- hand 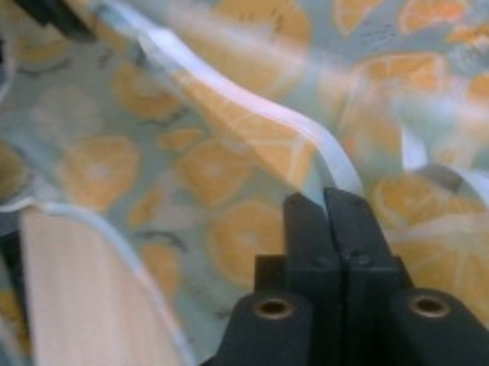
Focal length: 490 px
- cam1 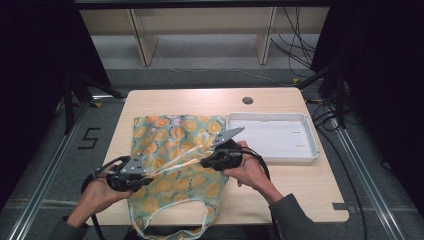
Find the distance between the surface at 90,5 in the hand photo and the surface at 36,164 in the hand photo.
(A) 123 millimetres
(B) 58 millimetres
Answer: A
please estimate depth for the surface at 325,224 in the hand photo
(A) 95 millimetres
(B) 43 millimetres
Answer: A
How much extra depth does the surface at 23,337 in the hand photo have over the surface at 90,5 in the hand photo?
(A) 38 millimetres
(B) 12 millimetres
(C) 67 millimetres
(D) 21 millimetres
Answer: C
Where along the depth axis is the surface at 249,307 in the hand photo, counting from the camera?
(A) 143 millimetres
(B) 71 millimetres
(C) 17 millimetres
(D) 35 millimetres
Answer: B
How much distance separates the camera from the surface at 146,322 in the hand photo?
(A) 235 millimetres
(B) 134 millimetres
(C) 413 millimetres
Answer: A
